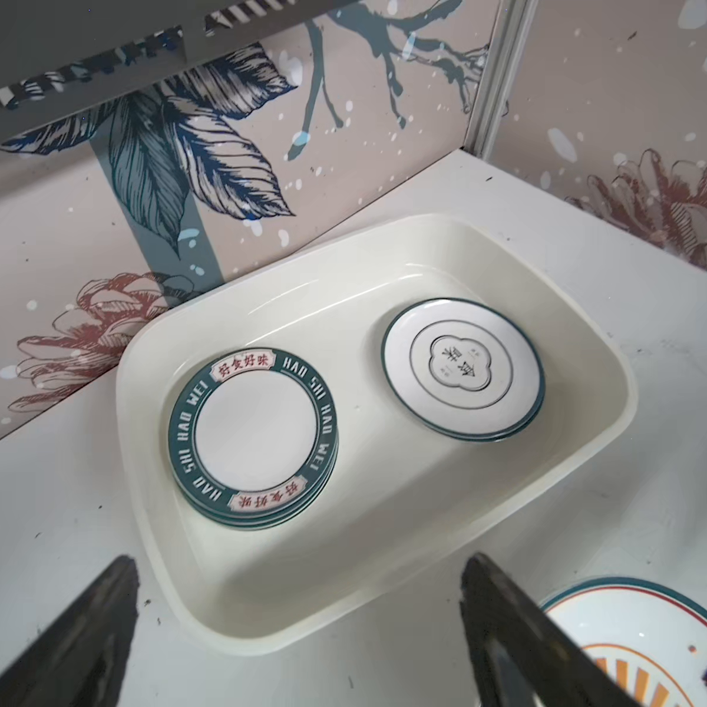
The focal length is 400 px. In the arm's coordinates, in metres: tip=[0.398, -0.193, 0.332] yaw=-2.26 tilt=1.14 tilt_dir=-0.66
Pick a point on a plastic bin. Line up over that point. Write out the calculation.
Plastic bin: at (346, 245)
Spot straight below the gripper: (321, 654)
Offset right in the picture ~ 0.055 m
Offset up in the picture ~ 0.386 m
Picture right, in the arm's axes = (cos(yaw), sin(yaw)) = (cos(-2.26), sin(-2.26)) = (-0.636, -0.772)
Picture up, in the arm's axes = (-sin(yaw), cos(yaw)) = (0.772, -0.636)
Move = offset right * picture right + offset up * picture up = 0.055 * (-0.636, -0.772) + 0.386 * (0.772, -0.636) = (0.263, -0.288) m
Goal = tip + move = (0.398, -0.193) + (0.263, -0.288) = (0.661, -0.481) m
Length of the move = sqrt(0.263**2 + (-0.288)**2) = 0.390 m
Lined up before the move (within 0.02 m)? 0.390 >= 0.02, so no
